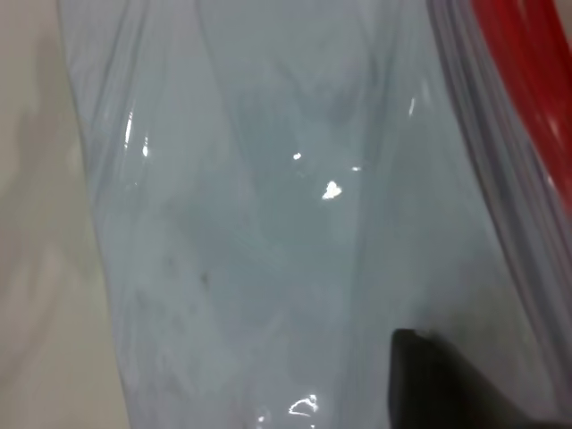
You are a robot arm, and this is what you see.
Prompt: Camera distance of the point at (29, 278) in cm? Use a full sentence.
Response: The point at (29, 278) lies at roughly 32.2 cm from the camera.

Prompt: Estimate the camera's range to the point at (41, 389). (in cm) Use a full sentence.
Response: The point at (41, 389) has a depth from the camera of 31.0 cm.

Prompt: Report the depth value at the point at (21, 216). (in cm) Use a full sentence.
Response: The point at (21, 216) is at a depth of 33.1 cm.

